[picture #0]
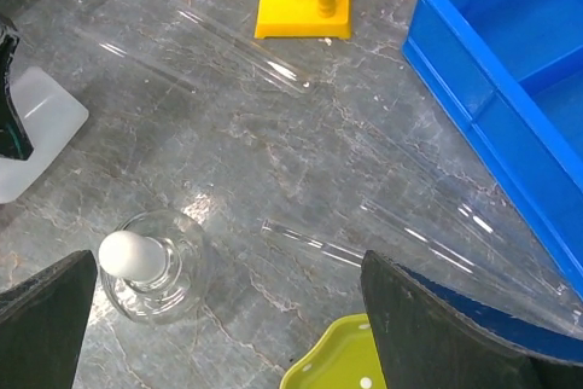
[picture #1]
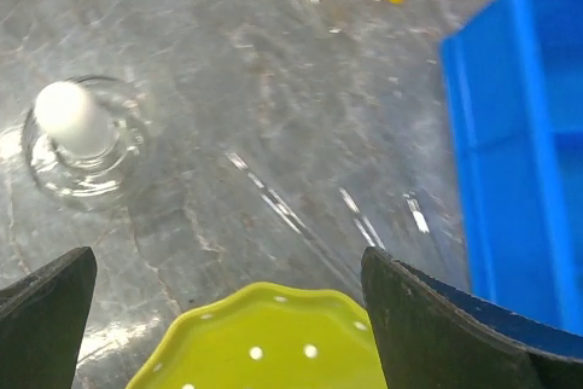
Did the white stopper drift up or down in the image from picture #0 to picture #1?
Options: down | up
up
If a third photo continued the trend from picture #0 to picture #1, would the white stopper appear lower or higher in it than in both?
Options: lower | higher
higher
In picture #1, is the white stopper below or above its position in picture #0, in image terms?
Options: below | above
above
